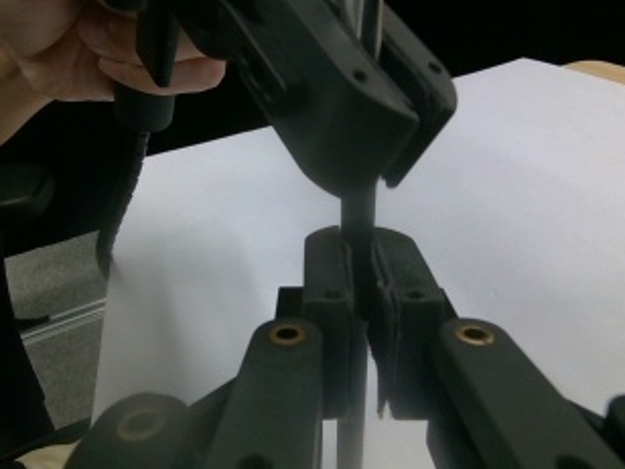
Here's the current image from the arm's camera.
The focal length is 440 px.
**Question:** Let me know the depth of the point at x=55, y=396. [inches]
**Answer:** Its depth is about 40.5 inches.

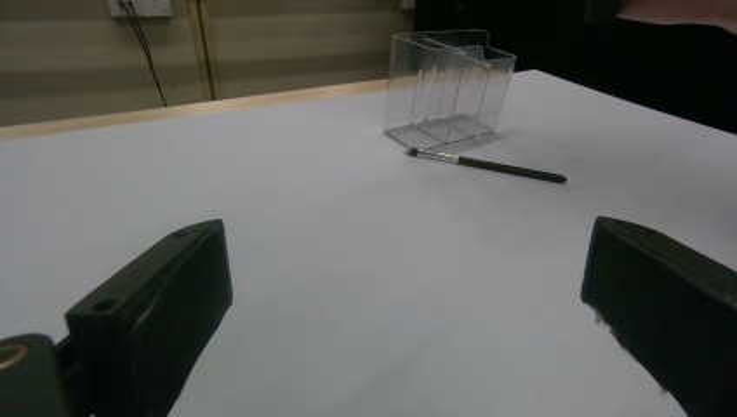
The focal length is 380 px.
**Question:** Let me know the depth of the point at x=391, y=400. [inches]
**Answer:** Its depth is about 6.8 inches.

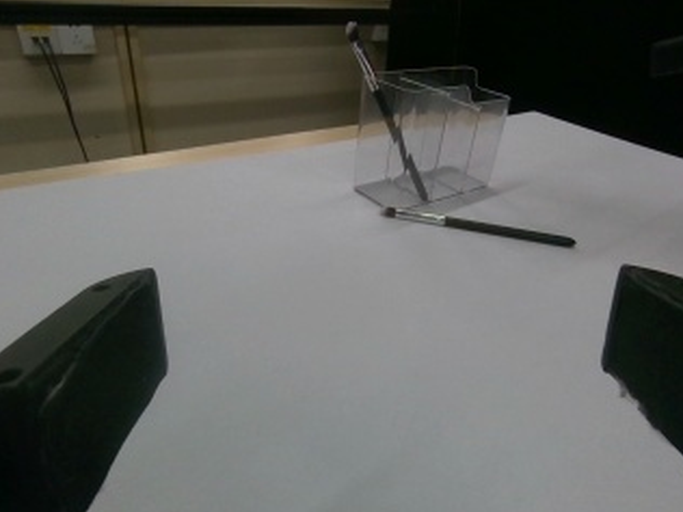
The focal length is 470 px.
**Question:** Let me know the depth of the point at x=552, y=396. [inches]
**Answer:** Its depth is about 9.1 inches.

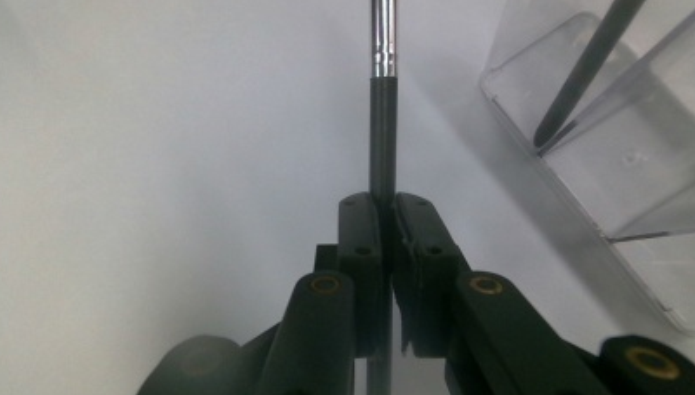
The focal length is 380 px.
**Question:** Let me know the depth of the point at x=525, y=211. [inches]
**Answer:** Its depth is about 5.9 inches.

